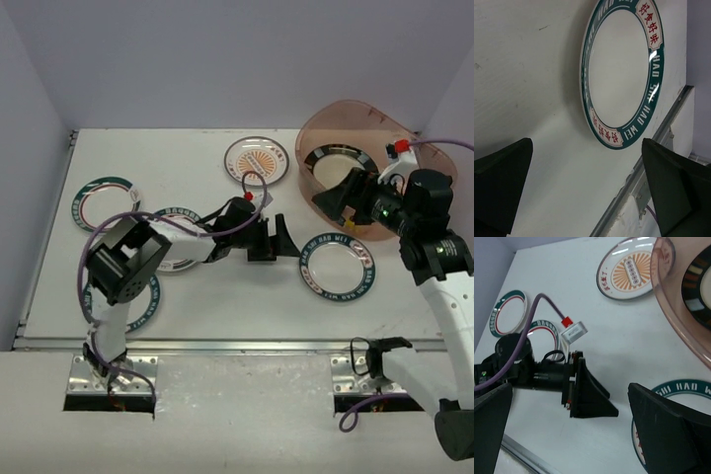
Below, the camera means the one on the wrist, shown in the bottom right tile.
Q: So how far away from us is the black-rimmed plate at [707, 287] in this picture?
A: From where the picture was taken, the black-rimmed plate at [707, 287] is about 370 mm away.
Q: Should the TCP slide left or right to align with the black-rimmed plate at [707, 287]?
A: Relative to the gripper, the black-rimmed plate at [707, 287] is on the right.
